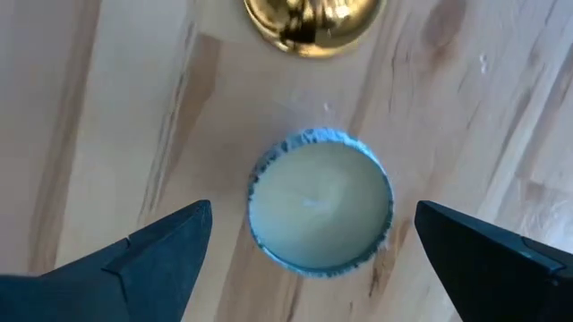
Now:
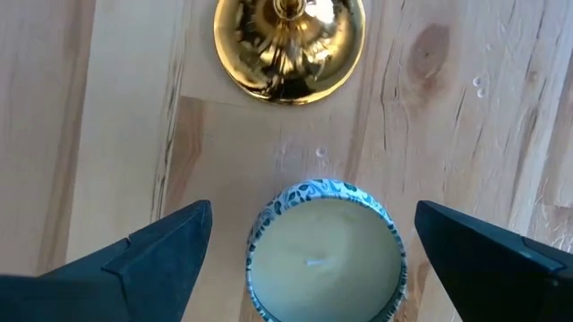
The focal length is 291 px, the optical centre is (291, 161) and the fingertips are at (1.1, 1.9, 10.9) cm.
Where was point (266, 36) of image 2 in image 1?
out of view
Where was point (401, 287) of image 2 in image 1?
[385, 230]
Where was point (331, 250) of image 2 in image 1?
[326, 194]
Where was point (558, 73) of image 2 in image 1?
[556, 60]
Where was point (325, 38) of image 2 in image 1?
out of view
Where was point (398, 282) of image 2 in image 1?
[384, 225]
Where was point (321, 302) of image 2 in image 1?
[313, 240]
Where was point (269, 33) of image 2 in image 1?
out of view
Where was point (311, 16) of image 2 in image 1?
out of view
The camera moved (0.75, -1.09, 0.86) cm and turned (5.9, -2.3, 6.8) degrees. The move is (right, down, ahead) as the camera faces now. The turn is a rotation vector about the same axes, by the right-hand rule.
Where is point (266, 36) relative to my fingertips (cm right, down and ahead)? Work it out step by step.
Same point in image 1: out of view, so can't triangulate
Estimated depth ~ 12.3 cm
Right of the camera = (x - centre x) * depth / focal length = (266 - 291) * 12.3 / 291 = -1.1 cm
Down from the camera = (y - centre y) * depth / focal length = (36 - 161) * 12.3 / 291 = -5.3 cm
Offset = (right, down, depth) - fingertips = (-1.1, -5.3, 12.3) - (1.1, 1.9, 10.9) = (-2.2, -7.2, 1.4) cm
Would closing now pinch that exact spot? no
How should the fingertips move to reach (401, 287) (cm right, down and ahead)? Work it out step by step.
Same point in image 1: (385, 230)
Lens distortion: small
Without the rotation = (385, 230) rotated by (-5.9, 2.3, -6.8) degrees = (411, 251)
Parallax in y = 251 - 287 = -36 px
Pixels from centre = 251 - 161 = 90 px
Depth = (focal length * move down - pixels from centre * move ahead) / parallax = (291 * (-1.09) - 90 * 0.86) / (-36) = (-317.19 - 77.4) / (-36) = -394.59 / (-36) = 11.0 cm
Right of the camera = (x - centre x) * depth / focal length = (401 - 291) * 11.0 / 291 = 4.2 cm
Down from the camera = (y - centre y) * depth / focal length = (287 - 161) * 11.0 / 291 = 4.8 cm
Offset = (right, down, depth) - fingertips = (4.2, 4.8, 11.0) - (1.1, 1.9, 10.9) = (3.1, 2.9, 0.1) cm
Would closing now pinch that exact spot? no
